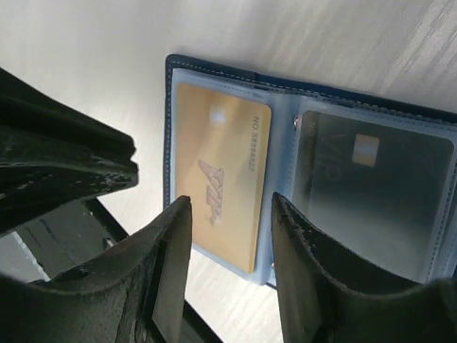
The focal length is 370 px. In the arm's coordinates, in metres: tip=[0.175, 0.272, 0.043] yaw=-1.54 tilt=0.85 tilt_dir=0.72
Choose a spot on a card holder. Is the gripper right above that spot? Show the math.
Card holder: at (454, 211)
Where the gripper would land: (260, 188)
Error right in the image ≈ 0.075 m
Error up in the image ≈ 0.006 m (measured parallel to the ground, though from here the point appears below the landing spot)
Image right, in the arm's axes = (cos(yaw), sin(yaw)) = (cos(-1.54), sin(-1.54)) = (0.031, -1.000)
Image up, in the arm's axes = (-sin(yaw), cos(yaw)) = (1.000, 0.031)
Move = error right · image right + error up · image up = 0.075 · (0.031, -1.000) + 0.006 · (1.000, 0.031) = (0.008, -0.075) m
Goal = tip + move = (0.175, 0.272) + (0.008, -0.075) = (0.183, 0.197) m
Distance to move = √(0.008² + (-0.075)²) = 0.075 m
Lined up (within 0.02 m)? 0.075 ≥ 0.02, so no
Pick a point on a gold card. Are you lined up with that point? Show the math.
Gold card: at (223, 128)
Where the gripper would land: (260, 188)
Error right in the image ≈ -0.020 m
Error up in the image ≈ 0.025 m
Image right, in the arm's axes = (cos(yaw), sin(yaw)) = (cos(-1.54), sin(-1.54)) = (0.031, -1.000)
Image up, in the arm's axes = (-sin(yaw), cos(yaw)) = (1.000, 0.031)
Move = error right · image right + error up · image up = -0.020 · (0.031, -1.000) + 0.025 · (1.000, 0.031) = (0.024, 0.021) m
Goal = tip + move = (0.175, 0.272) + (0.024, 0.021) = (0.199, 0.293) m
Distance to move = √(0.024² + 0.021²) = 0.032 m
Lined up (within 0.02 m)? 0.032 ≥ 0.02, so no
